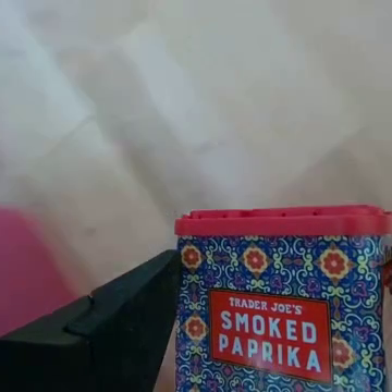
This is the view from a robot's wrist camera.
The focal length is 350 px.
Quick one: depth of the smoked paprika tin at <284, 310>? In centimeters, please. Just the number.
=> 9.1
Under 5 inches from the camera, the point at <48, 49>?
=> no
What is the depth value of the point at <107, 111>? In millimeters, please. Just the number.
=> 157
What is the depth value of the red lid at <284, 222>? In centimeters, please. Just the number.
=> 9.1
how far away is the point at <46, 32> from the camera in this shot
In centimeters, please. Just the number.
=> 16.5
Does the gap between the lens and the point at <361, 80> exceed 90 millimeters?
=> yes
